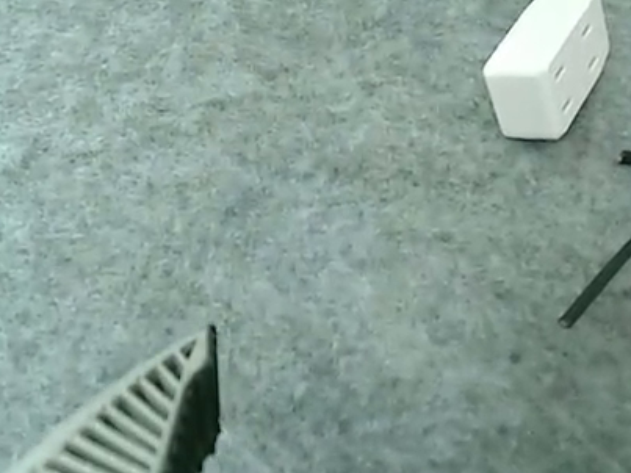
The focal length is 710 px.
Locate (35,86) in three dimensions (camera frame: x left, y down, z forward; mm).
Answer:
(84, -45, 208)

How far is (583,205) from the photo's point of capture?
200 millimetres

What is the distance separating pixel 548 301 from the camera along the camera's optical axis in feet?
0.619

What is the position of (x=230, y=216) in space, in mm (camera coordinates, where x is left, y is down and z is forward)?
(23, -5, 193)

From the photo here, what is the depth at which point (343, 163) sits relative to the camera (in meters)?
0.201

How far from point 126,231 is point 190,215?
18 mm

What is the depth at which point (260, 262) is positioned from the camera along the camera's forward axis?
189 millimetres

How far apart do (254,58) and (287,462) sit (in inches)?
4.60

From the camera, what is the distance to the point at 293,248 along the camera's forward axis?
0.190 m

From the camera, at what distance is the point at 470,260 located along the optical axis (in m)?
0.192

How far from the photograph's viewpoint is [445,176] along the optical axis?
20.1cm

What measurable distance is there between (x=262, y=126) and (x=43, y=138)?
63mm

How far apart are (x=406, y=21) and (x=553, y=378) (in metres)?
0.114

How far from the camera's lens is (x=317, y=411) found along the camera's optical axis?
0.175m

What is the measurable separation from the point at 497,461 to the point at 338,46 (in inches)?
4.92

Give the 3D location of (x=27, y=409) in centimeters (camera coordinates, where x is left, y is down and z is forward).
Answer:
(7.0, 4.2, 17.1)

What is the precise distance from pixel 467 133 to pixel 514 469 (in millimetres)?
91

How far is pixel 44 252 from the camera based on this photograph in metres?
0.187
